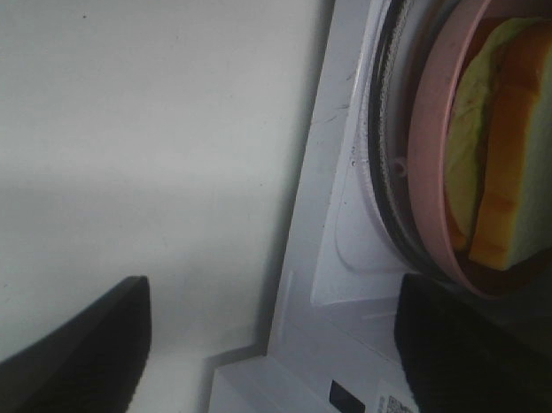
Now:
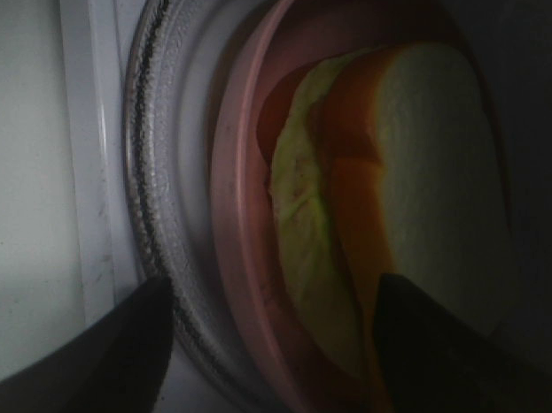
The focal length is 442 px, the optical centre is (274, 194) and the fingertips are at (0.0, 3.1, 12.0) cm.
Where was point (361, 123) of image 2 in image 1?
[533, 65]
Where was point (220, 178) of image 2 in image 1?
[436, 73]
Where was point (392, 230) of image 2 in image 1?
[530, 138]
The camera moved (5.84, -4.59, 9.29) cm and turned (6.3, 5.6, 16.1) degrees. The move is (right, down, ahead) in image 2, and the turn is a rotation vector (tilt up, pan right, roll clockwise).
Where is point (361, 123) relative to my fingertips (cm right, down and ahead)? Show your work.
Match in image 1: (533, 65)
Lens distortion: small
Without the rotation = (533, 65) rotated by (-6.3, -5.6, -16.1) degrees = (436, 65)
Shift in x = 436 − 361 = 75 px
Pixels from centre = 436 − 274 = 162 px
Depth = (focal length × move right − pixels from centre × move ahead) ÷ shift = (442 × 5.84 − 162 × 9.29) ÷ 75 = (2581.28 − 1504.98) ÷ 75 = 1076.3 ÷ 75 = 14.4 cm
Right of the camera = (x − centre x) × depth ÷ focal length = (361 − 274) × 14.4 ÷ 442 = 2.8 cm
Down from the camera = (y − centre y) × depth ÷ focal length = (123 − 194) × 14.4 ÷ 442 = -2.3 cm
From the fingertips = (right, down, depth) − fingertips = (2.8, -2.3, 14.4) − (0.0, 3.1, 12.0) = (2.8, -5.4, 2.4) cm
Would the fingertips close on that exact spot? no
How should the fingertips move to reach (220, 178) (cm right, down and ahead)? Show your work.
Match in image 1: (436, 73)
Lens distortion: small
Without the rotation = (436, 73) rotated by (-6.3, -5.6, -16.1) degrees = (355, 94)
Shift in x = 355 − 220 = 135 px
Pixels from centre = 355 − 274 = 81 px
Depth = (focal length × move right − pixels from centre × move ahead) ÷ shift = (442 × 5.84 − 81 × 9.29) ÷ 135 = (2581.28 − 752.49) ÷ 135 = 1828.79 ÷ 135 = 13.5 cm
Right of the camera = (x − centre x) × depth ÷ focal length = (220 − 274) × 13.5 ÷ 442 = -1.6 cm
Down from the camera = (y − centre y) × depth ÷ focal length = (178 − 194) × 13.5 ÷ 442 = -0.5 cm
From the fingertips = (right, down, depth) − fingertips = (-1.6, -0.5, 13.5) − (0.0, 3.1, 12.0) = (-1.6, -3.6, 1.5) cm
Would the fingertips close on that exact spot? no
